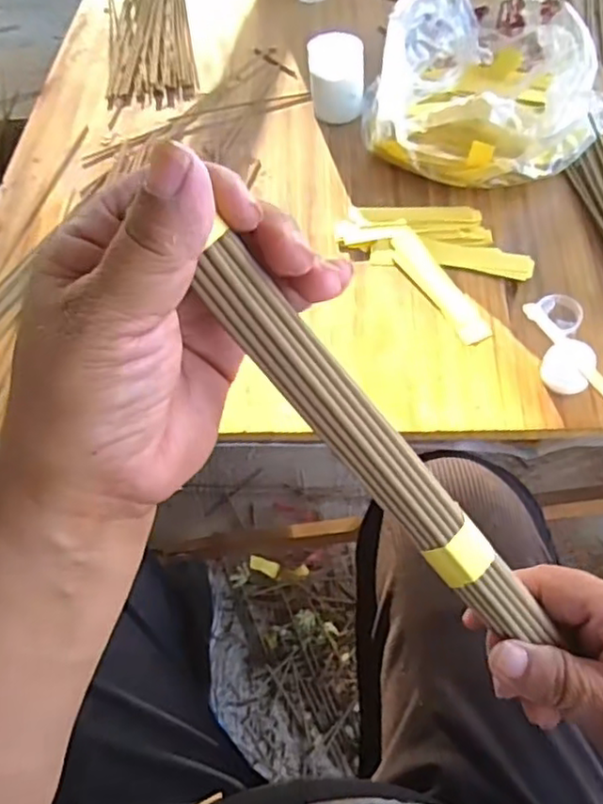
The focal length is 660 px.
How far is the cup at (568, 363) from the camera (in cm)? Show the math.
Edges: (568, 337), (568, 396)
True size ≈ 4.5 cm
Size in the image = 396 − 337 = 59 px
Depth = focal length × true size / size in the image = 660 × 4.5 / 59 = 50.3 cm
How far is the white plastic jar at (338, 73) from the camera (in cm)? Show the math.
Edges: (333, 31), (338, 125)
True size ≈ 9.9 cm
Size in the image = √((338 − 333)² + (125 − 31)²) = 94 px
Depth = focal length × true size / size in the image = 660 × 9.9 / 94 = 69.5 cm
